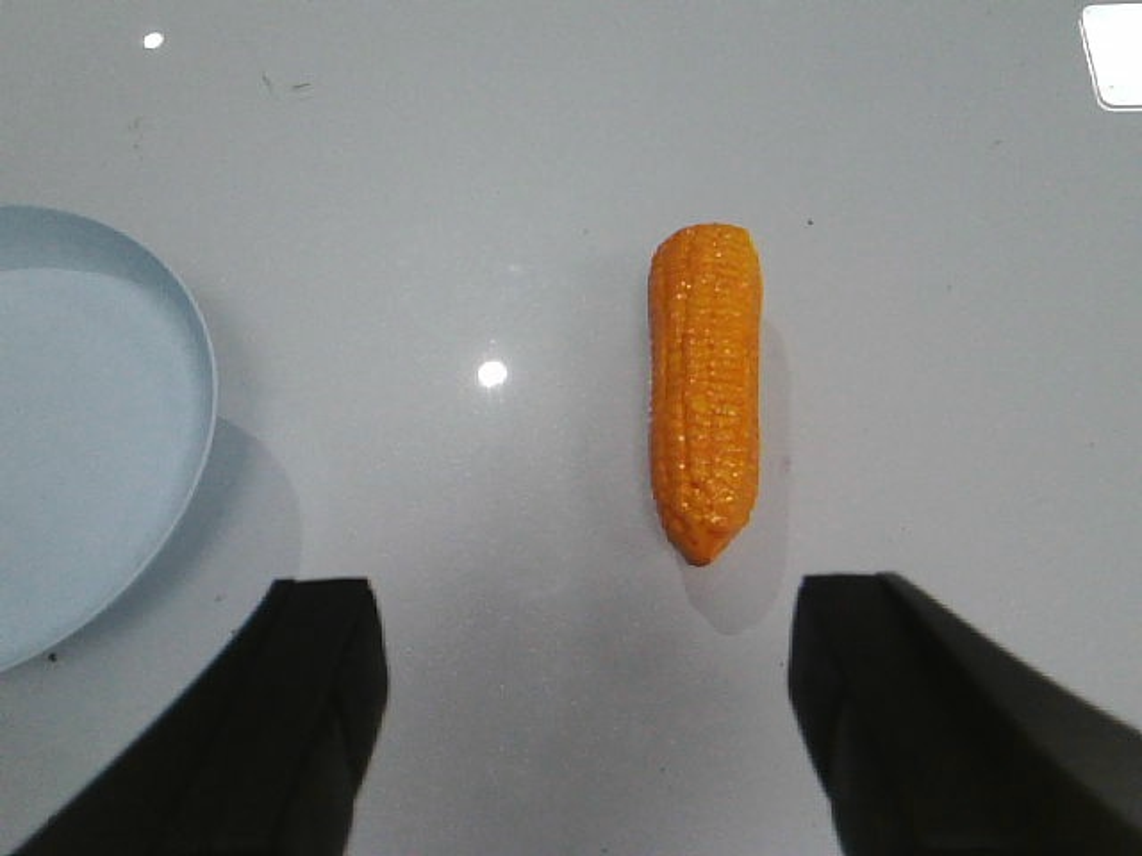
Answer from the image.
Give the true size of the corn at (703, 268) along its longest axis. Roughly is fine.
0.13 m
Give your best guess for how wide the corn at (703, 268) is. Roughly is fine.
0.04 m
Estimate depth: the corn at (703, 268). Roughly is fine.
0.33 m
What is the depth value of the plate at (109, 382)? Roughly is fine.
0.39 m
